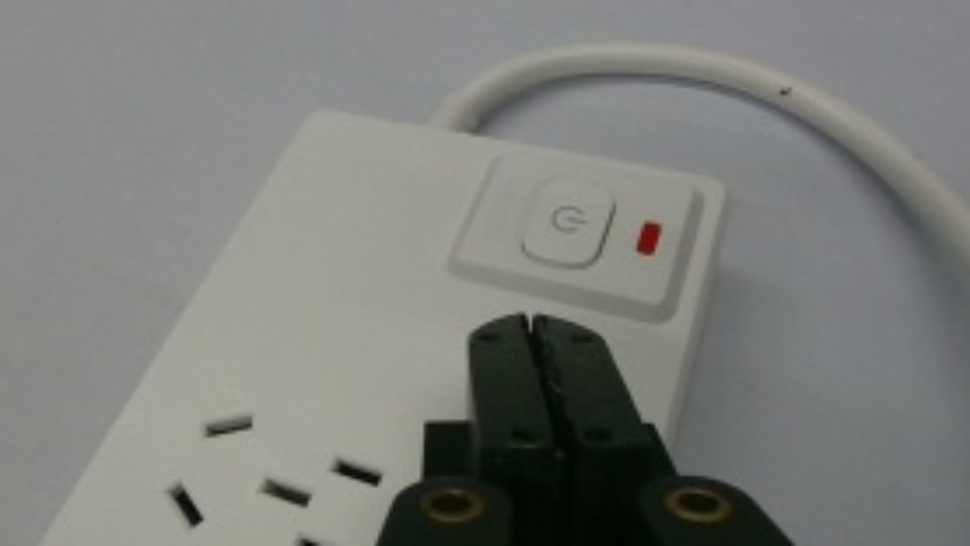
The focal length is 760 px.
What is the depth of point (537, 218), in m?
0.131
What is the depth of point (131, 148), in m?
0.193
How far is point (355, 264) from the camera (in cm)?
13.4
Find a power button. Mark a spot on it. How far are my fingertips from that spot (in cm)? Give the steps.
Where the fingertips would meet: pixel (524, 376), depth ≈ 11.2 cm
Power button: pixel (572, 215), depth ≈ 13.1 cm
Forward = object depth - fingertip depth = 13.1 - 11.2 = 1.9 cm
Right of the fingertips ≈ 1.0 cm
Down from the fingertips ≈ -2.7 cm
Distance = √(forward² + right² + down²) = √(1.9² + 1.0² + (-2.7)²) = 3.4 cm
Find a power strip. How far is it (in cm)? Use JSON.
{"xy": [421, 232], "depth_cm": 13.6}
